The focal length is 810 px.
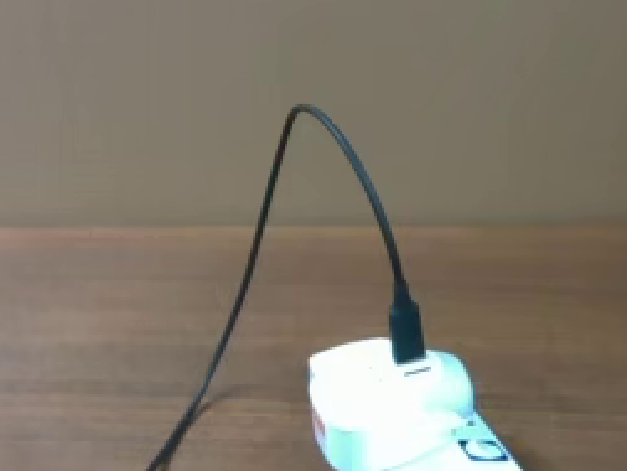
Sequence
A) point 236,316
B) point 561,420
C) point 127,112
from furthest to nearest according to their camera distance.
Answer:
point 127,112 > point 236,316 > point 561,420

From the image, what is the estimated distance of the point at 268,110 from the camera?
628 mm

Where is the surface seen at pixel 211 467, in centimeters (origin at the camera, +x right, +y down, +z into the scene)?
(-4.8, 11.3, 39.6)

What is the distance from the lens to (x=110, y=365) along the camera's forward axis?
0.492 metres

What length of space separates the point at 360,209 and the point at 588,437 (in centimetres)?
30.7

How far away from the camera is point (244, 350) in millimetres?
491

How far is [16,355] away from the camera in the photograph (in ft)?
1.681

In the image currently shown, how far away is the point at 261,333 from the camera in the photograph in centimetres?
50.8

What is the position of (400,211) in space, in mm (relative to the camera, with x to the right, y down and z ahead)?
(72, -19, 644)

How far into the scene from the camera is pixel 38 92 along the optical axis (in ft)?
2.161

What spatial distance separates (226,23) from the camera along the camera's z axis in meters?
0.604

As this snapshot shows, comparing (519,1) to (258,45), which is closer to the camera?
(519,1)

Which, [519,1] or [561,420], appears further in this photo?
[519,1]

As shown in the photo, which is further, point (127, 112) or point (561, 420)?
point (127, 112)

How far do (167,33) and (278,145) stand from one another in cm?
11.6

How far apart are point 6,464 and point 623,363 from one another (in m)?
0.331

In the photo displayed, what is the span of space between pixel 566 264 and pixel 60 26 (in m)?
0.415

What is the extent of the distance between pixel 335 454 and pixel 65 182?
429 mm

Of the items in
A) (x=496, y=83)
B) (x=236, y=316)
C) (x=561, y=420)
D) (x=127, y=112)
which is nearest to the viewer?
(x=561, y=420)

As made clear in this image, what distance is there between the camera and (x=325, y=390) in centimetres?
35.4

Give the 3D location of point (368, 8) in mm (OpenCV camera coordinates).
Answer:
(41, -163, 579)

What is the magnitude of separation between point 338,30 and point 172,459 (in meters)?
0.331

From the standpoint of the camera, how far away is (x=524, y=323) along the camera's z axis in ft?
1.592
